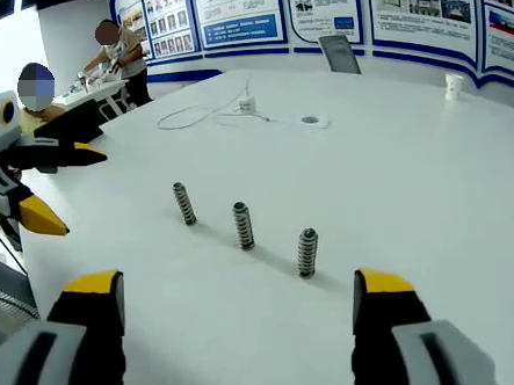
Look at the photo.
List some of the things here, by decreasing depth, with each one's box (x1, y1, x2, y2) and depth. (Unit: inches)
information poster board: [120, 1, 151, 57], 135.6 in
gray mesh chair: [319, 35, 361, 74], 49.0 in
white power adapter: [238, 96, 256, 115], 23.5 in
metal spring: [173, 182, 197, 225], 10.7 in
metal spring: [233, 202, 254, 250], 8.8 in
metal spring: [297, 227, 318, 278], 7.2 in

